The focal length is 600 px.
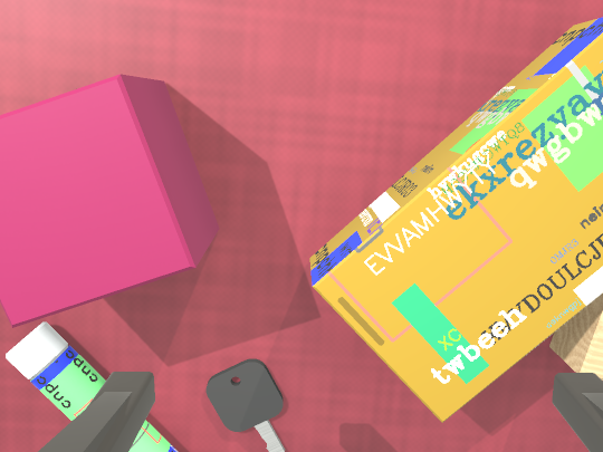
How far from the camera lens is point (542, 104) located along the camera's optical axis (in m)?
0.18

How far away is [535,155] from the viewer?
0.19 metres

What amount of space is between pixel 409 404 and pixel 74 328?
140 millimetres

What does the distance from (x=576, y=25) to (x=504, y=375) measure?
5.48 inches

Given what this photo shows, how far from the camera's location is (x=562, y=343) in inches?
9.15

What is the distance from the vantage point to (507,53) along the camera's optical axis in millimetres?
219

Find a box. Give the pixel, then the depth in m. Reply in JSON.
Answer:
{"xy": [514, 217], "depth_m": 0.192}

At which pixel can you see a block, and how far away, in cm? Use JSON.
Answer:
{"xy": [83, 196], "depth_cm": 17.0}

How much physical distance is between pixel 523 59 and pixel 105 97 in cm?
14.9

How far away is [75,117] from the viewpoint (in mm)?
166

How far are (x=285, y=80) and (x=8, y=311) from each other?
0.395ft

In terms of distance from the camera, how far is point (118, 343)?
0.791 feet

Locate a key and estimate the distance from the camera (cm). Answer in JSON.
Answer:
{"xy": [248, 401], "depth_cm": 24.3}

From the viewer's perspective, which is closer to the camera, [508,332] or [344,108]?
[508,332]

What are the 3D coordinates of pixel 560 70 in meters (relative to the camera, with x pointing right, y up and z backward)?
(0.080, 0.048, -0.184)

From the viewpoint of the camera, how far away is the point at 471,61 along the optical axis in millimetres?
220

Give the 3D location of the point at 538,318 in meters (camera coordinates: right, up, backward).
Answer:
(0.080, -0.031, -0.200)

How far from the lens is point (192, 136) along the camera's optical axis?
22.5 centimetres

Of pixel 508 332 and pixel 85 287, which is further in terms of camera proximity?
pixel 508 332

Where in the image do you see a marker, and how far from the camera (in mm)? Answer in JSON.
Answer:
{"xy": [75, 393], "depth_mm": 226}

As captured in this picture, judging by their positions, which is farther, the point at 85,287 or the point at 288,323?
the point at 288,323
